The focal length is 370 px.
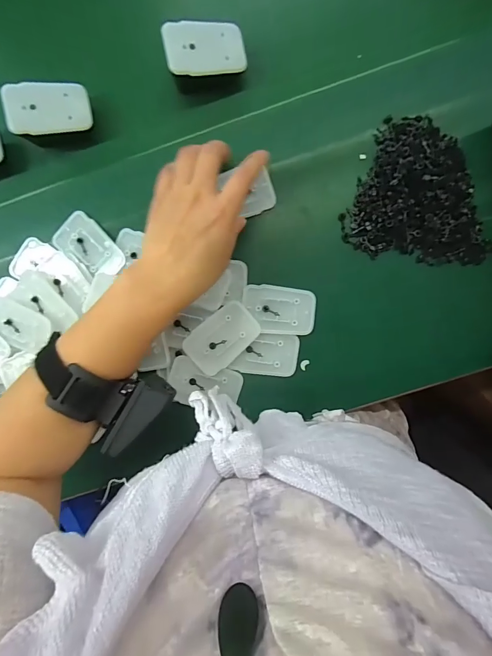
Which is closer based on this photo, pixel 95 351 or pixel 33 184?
pixel 95 351

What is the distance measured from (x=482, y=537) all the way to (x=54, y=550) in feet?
0.704

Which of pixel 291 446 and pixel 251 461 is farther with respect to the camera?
pixel 291 446

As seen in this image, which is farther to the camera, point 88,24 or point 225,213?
point 88,24

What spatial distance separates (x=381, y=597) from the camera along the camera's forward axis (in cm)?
15.7

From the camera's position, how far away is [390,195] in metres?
0.333

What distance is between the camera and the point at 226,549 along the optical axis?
0.594 ft

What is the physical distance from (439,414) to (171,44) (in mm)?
1083

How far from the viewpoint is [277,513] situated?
19.4 cm

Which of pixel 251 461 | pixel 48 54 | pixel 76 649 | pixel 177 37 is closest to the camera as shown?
pixel 76 649

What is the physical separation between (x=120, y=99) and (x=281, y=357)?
564 millimetres

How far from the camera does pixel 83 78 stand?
590 millimetres

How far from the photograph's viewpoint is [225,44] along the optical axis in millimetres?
316

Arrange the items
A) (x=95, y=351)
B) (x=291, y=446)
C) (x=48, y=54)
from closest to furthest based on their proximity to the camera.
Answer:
(x=291, y=446), (x=95, y=351), (x=48, y=54)

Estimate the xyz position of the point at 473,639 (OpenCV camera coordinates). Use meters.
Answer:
(0.093, 0.127, 0.149)

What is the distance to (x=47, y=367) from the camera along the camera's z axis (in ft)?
0.862

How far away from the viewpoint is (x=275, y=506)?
0.195 metres

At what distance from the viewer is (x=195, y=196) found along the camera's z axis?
0.914ft

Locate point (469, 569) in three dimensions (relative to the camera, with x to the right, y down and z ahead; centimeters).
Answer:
(9.9, 10.7, 16.2)

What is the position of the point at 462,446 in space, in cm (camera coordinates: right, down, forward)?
(46.9, 25.7, 79.3)

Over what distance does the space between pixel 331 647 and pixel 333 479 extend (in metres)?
0.069

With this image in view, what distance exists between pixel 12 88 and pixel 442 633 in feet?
1.497

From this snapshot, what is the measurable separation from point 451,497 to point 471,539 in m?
0.027
